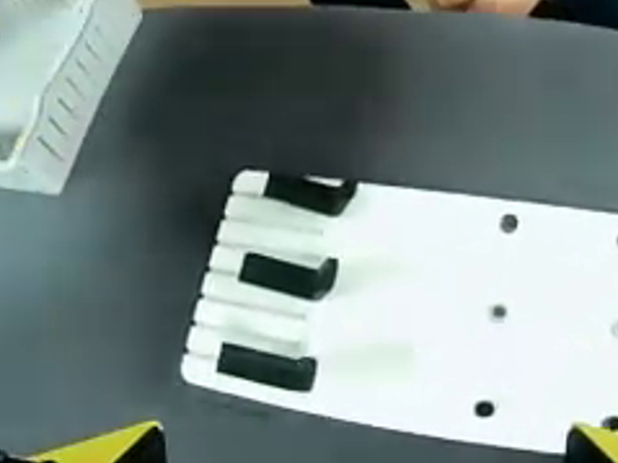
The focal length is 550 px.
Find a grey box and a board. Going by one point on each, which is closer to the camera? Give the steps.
Grey box: at (11, 65), depth ≈ 51.8 cm
Board: at (440, 329), depth ≈ 33.6 cm
Comparison: 33.6 < 51.8
Closer: board
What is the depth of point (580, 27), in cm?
42.1
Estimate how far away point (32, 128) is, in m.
0.37
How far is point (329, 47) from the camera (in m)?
0.44
